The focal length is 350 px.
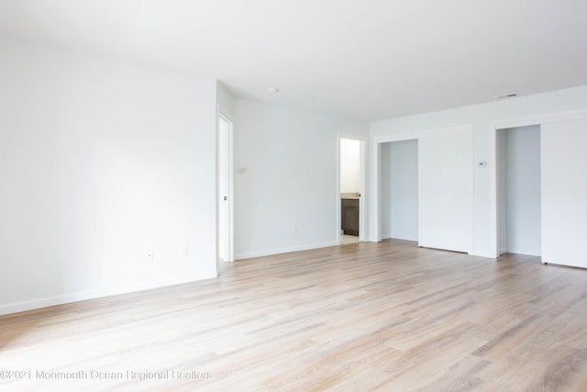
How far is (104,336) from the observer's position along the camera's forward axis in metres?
2.68

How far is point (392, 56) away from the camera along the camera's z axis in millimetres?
3756

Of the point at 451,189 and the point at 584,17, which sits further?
the point at 451,189

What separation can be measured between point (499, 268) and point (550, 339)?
2597mm

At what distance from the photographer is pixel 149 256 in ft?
13.2

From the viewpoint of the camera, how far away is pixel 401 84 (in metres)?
4.75

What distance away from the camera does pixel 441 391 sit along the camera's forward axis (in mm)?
1928

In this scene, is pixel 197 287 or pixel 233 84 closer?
pixel 197 287

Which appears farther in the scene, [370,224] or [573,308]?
[370,224]

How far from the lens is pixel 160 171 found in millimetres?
4090

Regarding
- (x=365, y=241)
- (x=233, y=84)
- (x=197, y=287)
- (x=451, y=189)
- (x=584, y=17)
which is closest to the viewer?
(x=584, y=17)

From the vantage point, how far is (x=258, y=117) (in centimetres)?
583

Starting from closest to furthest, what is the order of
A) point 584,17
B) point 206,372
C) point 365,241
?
point 206,372, point 584,17, point 365,241

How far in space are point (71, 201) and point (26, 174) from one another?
1.49ft

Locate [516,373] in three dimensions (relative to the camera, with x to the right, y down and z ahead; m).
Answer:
(1.37, 1.09, 2.12)

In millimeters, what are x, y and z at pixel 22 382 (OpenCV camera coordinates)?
(-1607, 1104, 2047)

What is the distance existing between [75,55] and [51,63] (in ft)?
0.80

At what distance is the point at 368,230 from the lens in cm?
766

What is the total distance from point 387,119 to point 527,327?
518 centimetres

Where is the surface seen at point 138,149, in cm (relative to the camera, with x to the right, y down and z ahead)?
(-177, -53, 395)

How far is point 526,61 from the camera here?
3898 millimetres

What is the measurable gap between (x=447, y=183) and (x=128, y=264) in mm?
5471

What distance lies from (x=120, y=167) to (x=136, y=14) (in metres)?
1.66
